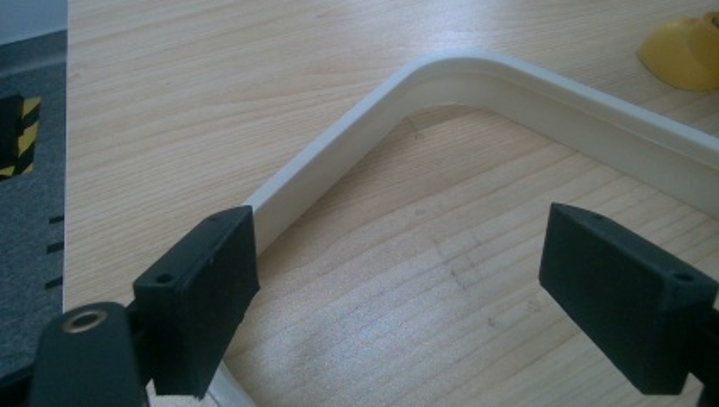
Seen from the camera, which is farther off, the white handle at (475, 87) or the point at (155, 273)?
The white handle at (475, 87).
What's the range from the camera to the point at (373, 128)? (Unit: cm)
17.4 centimetres.
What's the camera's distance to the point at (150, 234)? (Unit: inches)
6.4 inches.
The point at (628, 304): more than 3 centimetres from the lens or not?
Yes.
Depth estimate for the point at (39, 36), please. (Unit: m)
1.188 metres.
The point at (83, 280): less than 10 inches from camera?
Yes.
